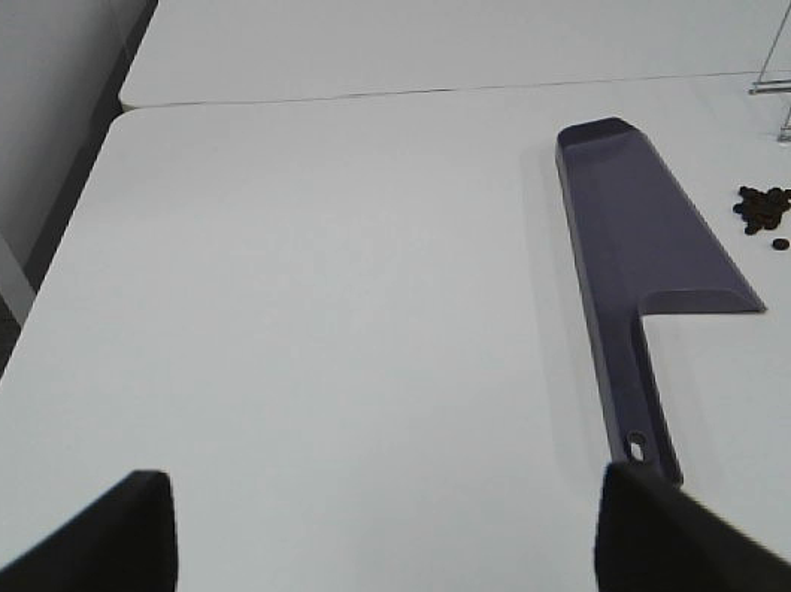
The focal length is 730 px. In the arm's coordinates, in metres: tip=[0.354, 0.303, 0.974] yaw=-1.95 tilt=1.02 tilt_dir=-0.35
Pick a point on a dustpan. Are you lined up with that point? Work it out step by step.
Dustpan: pixel (648, 267)
Going straight down, the gripper lands: below the picture
Offset right in the picture ≈ 0.175 m
Offset up in the picture ≈ 0.292 m
Picture right, in the arm's axes = (cos(yaw), sin(yaw)) = (cos(-1.95), sin(-1.95)) = (-0.370, -0.929)
Picture up, in the arm's axes = (-sin(yaw), cos(yaw)) = (0.929, -0.370)
Move = offset right * picture right + offset up * picture up = 0.175 * (-0.370, -0.929) + 0.292 * (0.929, -0.370) = (0.207, -0.271) m
Goal = tip + move = (0.354, 0.303) + (0.207, -0.271) = (0.561, 0.032) m
Distance to move = sqrt(0.207^2 + (-0.271)^2) = 0.341 m
Lined up (within 0.02 m)? 0.341 >= 0.02, so no
